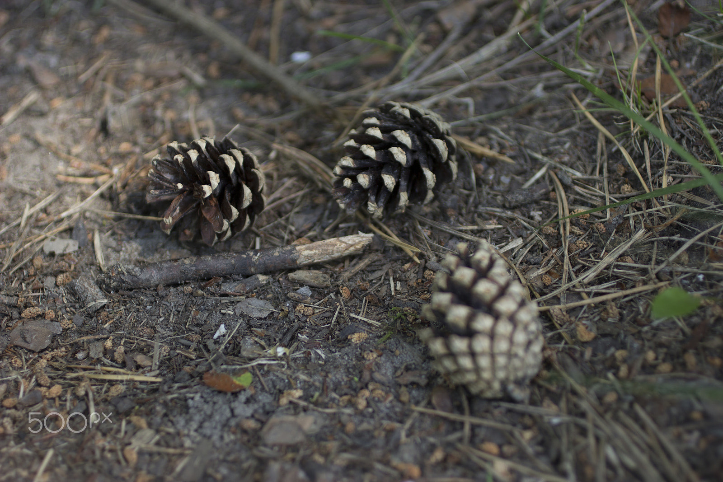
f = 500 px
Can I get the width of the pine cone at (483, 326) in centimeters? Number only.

3.4

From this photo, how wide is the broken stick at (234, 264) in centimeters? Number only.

0.8

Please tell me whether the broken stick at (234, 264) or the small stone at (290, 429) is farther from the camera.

broken stick

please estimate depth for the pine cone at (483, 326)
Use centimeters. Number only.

14.7

